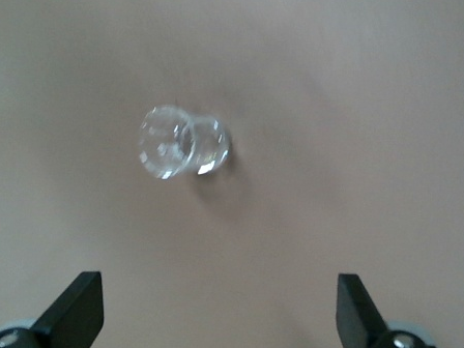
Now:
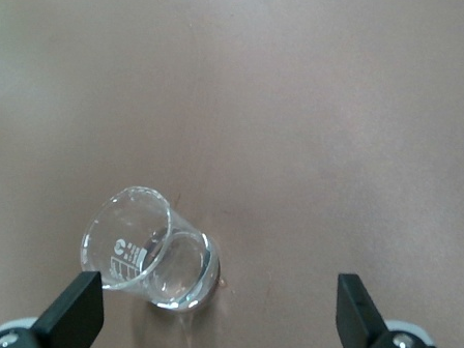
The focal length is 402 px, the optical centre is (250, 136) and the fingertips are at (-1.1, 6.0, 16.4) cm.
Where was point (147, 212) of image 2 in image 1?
[168, 122]
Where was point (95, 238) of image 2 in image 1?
[148, 152]
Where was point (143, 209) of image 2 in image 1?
[164, 121]
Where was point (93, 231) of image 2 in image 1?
[144, 149]
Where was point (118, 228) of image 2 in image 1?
[156, 139]
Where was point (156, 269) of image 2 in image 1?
[194, 153]
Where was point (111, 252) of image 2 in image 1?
[158, 156]
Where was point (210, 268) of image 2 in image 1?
[223, 135]
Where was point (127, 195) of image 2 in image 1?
[149, 118]
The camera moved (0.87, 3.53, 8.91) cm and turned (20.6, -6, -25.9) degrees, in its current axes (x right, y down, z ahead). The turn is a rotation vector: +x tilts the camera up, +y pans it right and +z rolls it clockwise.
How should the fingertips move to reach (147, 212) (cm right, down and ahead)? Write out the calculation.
In image 1: (168, 122)
Lens distortion: small
Corrected for the turn = (168, 122) rotated by (-20.6, 6, 25.9) degrees = (190, 239)
Disparity in x = 190 - 147 = 43 px
Pixels from centre = 190 - 250 = -60 px
Depth = (focal length × move right - pixels from centre × move ahead) / disparity = (402 × 0.87 - (-60) × 8.91) / 43 = (349.74 - (-534.6)) / 43 = 884.34 / 43 = 20.6 cm
Right of the camera = (x - centre x) × depth / focal length = (147 - 250) × 20.6 / 402 = -5.3 cm
Down from the camera = (y - centre y) × depth / focal length = (212 - 136) × 20.6 / 402 = 3.9 cm
Offset = (right, down, depth) - fingertips = (-5.3, 3.9, 20.6) - (-1.1, 6.0, 16.4) = (-4.2, -2.1, 4.2) cm
Would the fingertips close on that exact spot? no
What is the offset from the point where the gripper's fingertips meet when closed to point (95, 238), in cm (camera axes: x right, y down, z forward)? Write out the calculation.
In image 1: (148, 152)
Lens distortion: small
Corrected for the turn = (148, 152) rotated by (-20.6, 6, 25.9) degrees = (156, 258)
Disparity in x = 156 - 95 = 61 px
Pixels from centre = 156 - 250 = -94 px
Depth = (focal length × move right - pixels from centre × move ahead) / disparity = (402 × 0.87 - (-94) × 8.91) / 61 = (349.74 - (-837.54)) / 61 = 1187.28 / 61 = 19.5 cm
Right of the camera = (x - centre x) × depth / focal length = (95 - 250) × 19.5 / 402 = -7.5 cm
Down from the camera = (y - centre y) × depth / focal length = (238 - 136) × 19.5 / 402 = 4.9 cm
Offset = (right, down, depth) - fingertips = (-7.5, 4.9, 19.5) - (-1.1, 6.0, 16.4) = (-6.4, -1.1, 3.1) cm
Would the fingertips close on that exact spot? no
